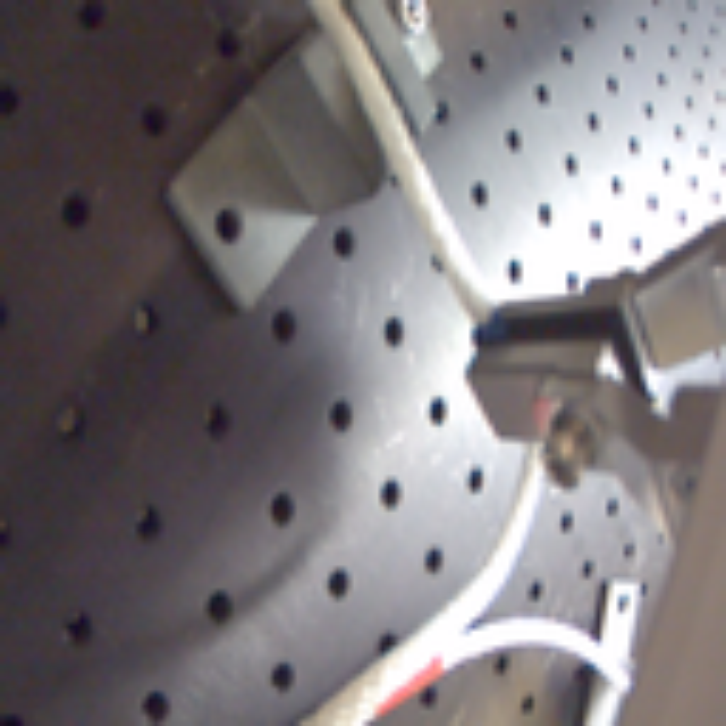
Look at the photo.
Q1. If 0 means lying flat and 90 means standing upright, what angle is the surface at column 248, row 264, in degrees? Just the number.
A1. 2

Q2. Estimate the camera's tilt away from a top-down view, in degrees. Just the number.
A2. 35

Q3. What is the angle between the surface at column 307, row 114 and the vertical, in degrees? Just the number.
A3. 1

